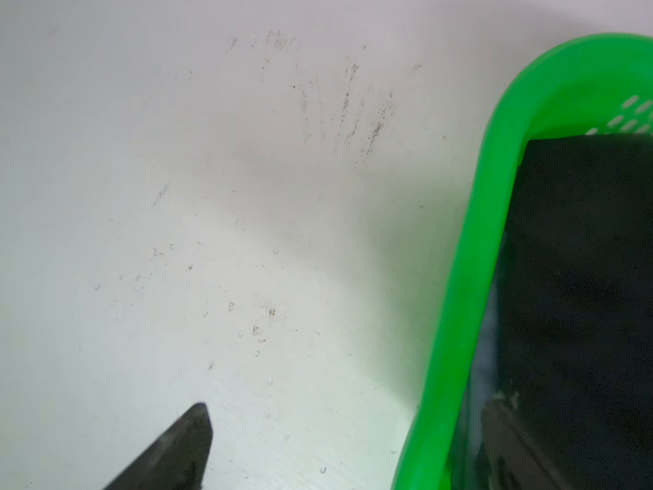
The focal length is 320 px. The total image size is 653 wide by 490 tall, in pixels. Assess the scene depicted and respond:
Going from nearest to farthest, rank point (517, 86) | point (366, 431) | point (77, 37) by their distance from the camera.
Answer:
point (517, 86), point (366, 431), point (77, 37)

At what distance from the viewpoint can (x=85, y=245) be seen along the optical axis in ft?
0.74

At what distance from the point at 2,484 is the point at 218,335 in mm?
146

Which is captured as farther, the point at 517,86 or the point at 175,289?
the point at 175,289

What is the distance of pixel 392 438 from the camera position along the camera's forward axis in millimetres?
205

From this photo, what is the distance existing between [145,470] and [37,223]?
228 mm

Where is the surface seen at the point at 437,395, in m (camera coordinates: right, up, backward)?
(0.038, -0.048, -0.107)

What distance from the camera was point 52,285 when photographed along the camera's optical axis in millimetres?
223

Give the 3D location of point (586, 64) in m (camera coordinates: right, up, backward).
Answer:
(0.114, 0.074, -0.128)

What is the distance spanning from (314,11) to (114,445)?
0.31 meters

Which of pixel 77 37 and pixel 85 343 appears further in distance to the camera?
pixel 77 37

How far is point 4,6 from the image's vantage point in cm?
24.9

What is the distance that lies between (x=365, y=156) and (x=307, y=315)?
11.2 centimetres

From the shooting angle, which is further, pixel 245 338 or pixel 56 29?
pixel 56 29

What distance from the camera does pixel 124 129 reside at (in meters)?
0.23

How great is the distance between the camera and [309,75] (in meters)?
0.23

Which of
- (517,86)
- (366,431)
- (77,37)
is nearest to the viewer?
(517,86)

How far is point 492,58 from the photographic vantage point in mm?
232

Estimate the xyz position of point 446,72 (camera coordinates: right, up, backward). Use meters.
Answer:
(0.092, 0.123, -0.232)

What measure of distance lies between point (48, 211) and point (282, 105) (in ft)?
0.56

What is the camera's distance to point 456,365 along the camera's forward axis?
0.351 feet

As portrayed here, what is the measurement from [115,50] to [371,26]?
19.1 cm

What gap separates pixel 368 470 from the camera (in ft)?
0.67
